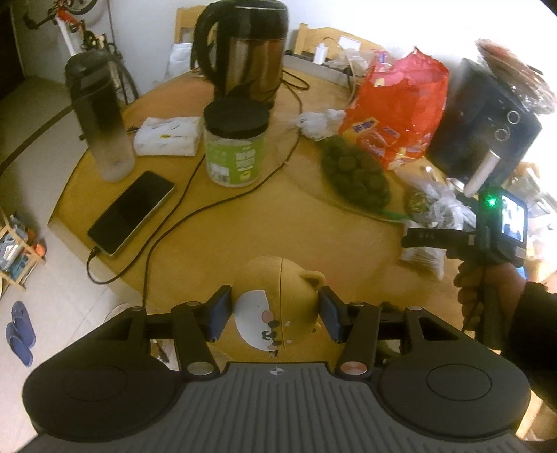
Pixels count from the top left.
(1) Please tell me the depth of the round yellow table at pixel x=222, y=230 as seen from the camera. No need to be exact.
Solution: 37 cm from the camera.
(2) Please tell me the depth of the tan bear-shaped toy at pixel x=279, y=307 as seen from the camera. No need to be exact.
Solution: 12 cm from the camera.
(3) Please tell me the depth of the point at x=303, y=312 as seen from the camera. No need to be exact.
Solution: 13 cm from the camera.
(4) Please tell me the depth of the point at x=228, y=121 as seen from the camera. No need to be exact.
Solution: 33 cm from the camera.
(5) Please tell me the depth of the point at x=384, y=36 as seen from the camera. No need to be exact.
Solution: 62 cm from the camera.
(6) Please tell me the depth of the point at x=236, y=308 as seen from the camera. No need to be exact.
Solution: 13 cm from the camera.
